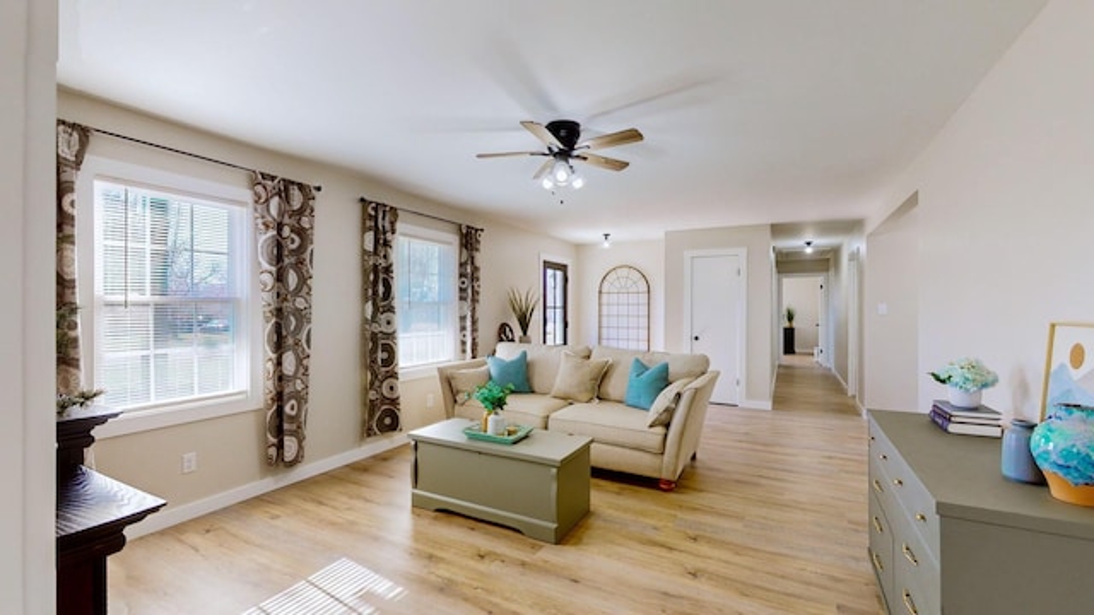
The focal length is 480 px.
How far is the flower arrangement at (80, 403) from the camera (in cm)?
183.6
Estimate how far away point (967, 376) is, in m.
1.949
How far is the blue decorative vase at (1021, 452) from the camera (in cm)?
142.8
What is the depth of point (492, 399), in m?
3.045
